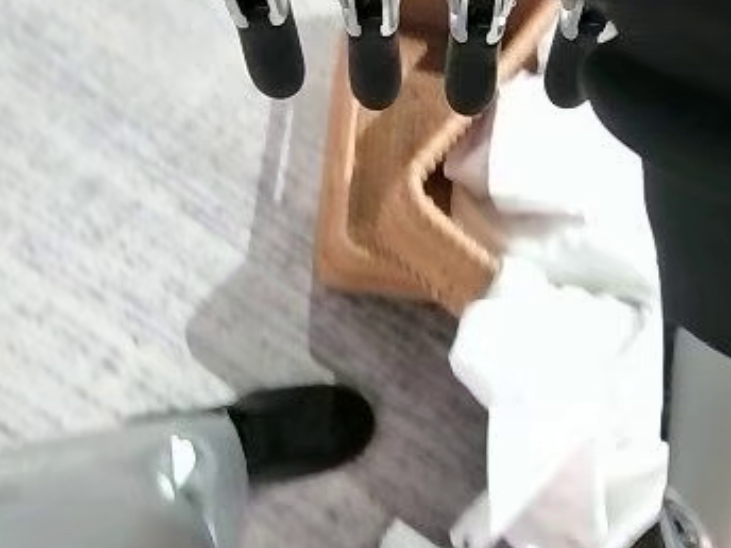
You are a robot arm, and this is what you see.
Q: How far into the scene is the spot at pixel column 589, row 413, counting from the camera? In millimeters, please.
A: 295 mm
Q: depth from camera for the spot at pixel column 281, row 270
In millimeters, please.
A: 560 mm
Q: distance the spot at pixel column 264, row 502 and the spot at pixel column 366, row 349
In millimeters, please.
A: 141 mm
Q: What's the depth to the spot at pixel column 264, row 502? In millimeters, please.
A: 524 mm
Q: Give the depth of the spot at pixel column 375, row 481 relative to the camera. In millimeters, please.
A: 540 mm
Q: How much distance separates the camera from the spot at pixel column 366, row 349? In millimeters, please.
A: 560 mm
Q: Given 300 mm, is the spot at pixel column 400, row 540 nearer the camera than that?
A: No
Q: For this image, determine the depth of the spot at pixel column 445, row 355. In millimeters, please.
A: 571 mm
